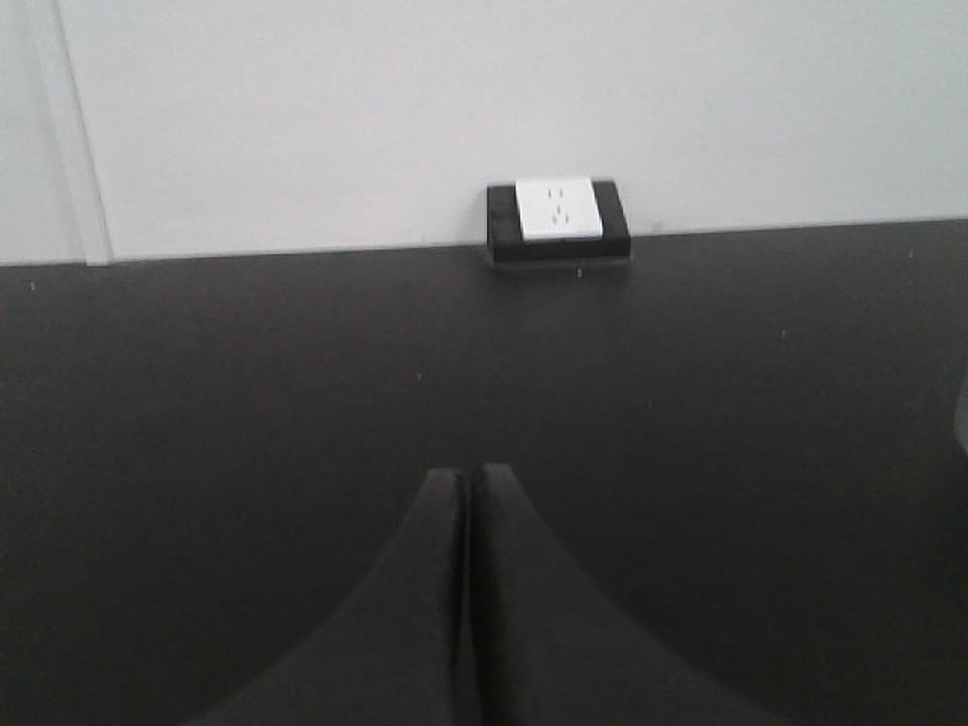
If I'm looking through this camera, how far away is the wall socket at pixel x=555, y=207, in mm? 819 millimetres.
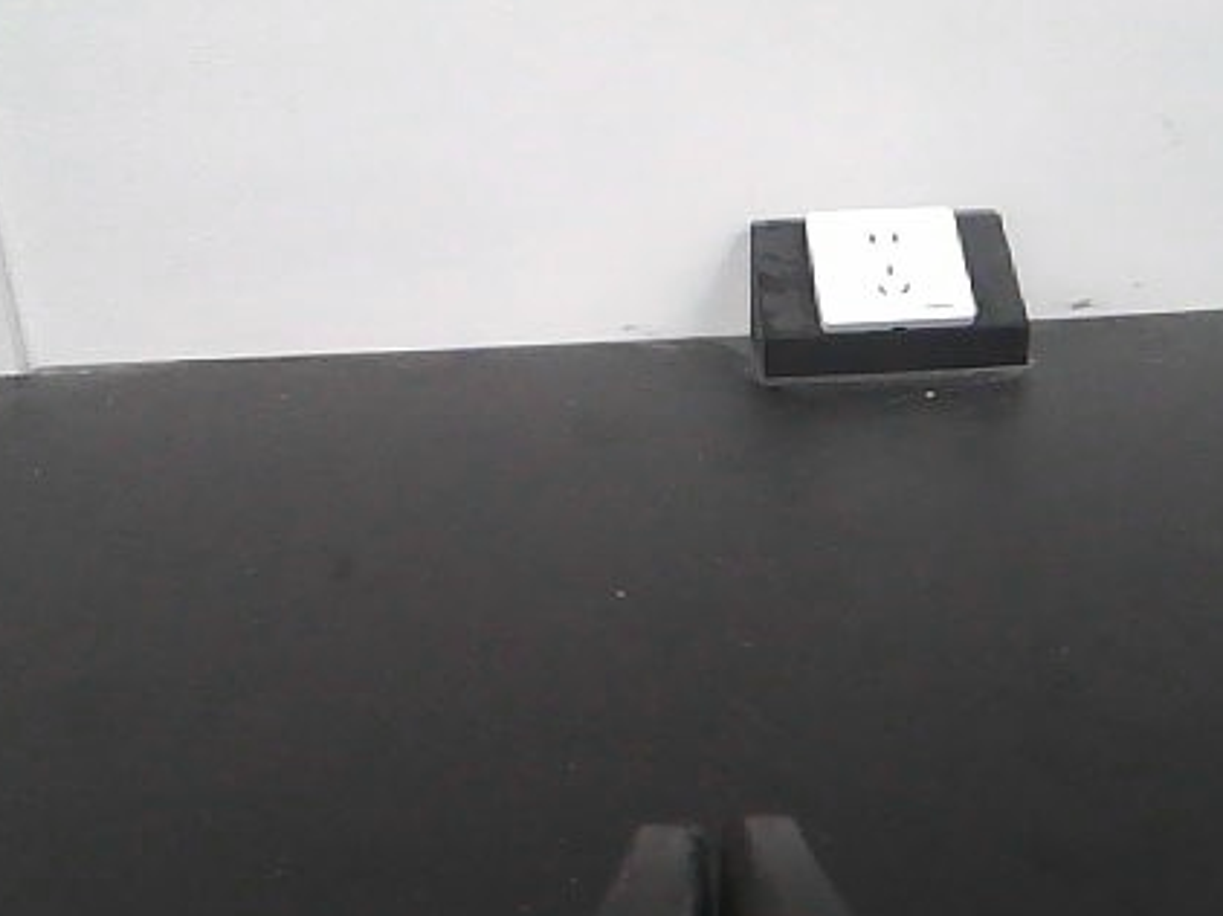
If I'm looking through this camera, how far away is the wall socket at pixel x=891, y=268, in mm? 810 millimetres.
